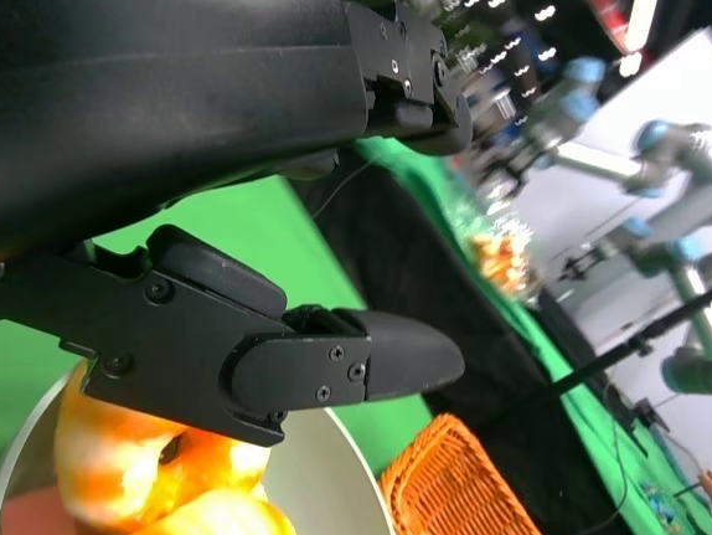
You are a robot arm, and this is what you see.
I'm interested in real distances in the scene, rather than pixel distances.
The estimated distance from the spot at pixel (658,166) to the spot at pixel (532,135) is 688 mm.
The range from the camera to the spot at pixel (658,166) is 1528 mm.
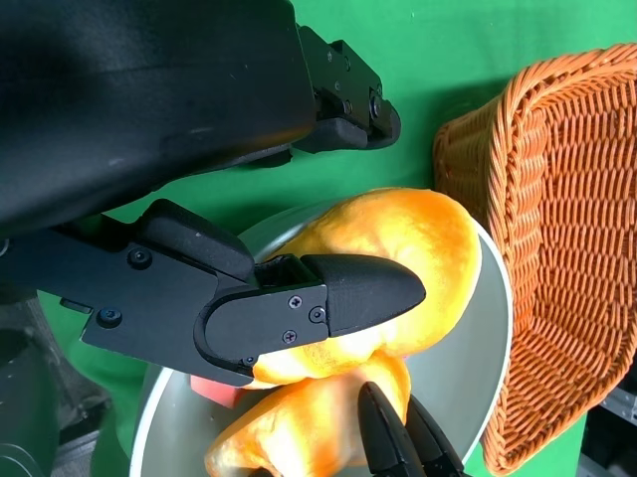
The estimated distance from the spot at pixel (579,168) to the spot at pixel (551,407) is 204 mm.
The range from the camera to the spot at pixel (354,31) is 228 mm.
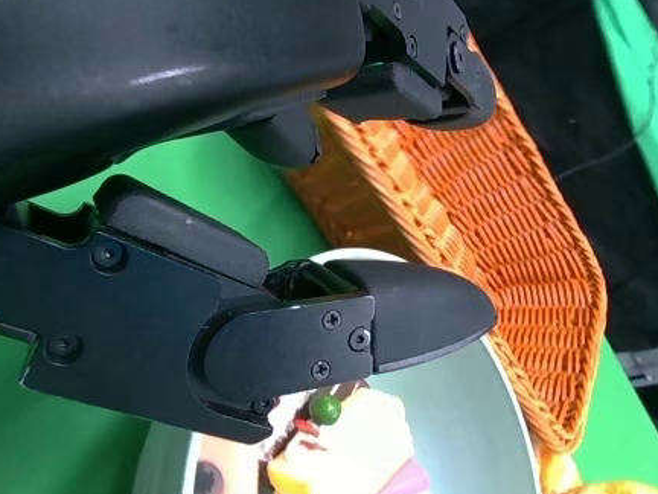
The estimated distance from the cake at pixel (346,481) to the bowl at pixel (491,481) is 94 mm.
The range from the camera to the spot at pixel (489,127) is 442 mm.
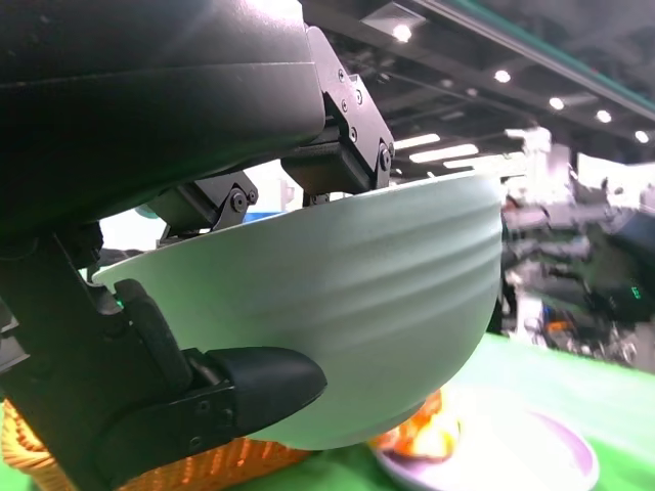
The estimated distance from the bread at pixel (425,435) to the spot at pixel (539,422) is 142 mm.
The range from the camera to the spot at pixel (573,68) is 4061 mm.
